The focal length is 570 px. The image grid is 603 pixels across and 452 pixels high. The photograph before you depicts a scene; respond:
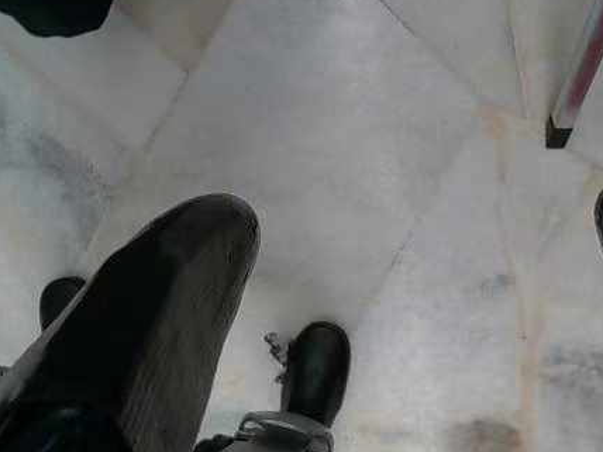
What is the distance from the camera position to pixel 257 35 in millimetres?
671

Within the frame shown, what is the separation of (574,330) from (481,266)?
0.131 meters

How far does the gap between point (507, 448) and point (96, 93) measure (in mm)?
640

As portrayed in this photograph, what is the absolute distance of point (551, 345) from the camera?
2.118 feet

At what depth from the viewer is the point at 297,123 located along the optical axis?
26.36 inches

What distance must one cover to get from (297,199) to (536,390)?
35.7cm

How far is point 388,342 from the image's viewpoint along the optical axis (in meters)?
0.668

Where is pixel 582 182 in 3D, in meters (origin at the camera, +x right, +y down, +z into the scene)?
(0.325, -0.050, 0.631)

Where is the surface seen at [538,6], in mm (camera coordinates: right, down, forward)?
(275, -255, 627)

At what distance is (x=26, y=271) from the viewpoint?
0.718 meters

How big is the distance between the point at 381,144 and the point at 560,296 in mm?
273

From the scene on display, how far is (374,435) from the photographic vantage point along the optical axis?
67.7 cm

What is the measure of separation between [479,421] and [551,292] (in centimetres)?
17.3

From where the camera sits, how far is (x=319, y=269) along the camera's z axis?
2.213ft

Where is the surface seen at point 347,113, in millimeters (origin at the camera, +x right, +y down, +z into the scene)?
(54, -132, 662)

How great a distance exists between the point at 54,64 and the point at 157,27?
5.14 inches

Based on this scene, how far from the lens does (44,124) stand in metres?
0.706

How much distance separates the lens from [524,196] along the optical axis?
2.100 feet
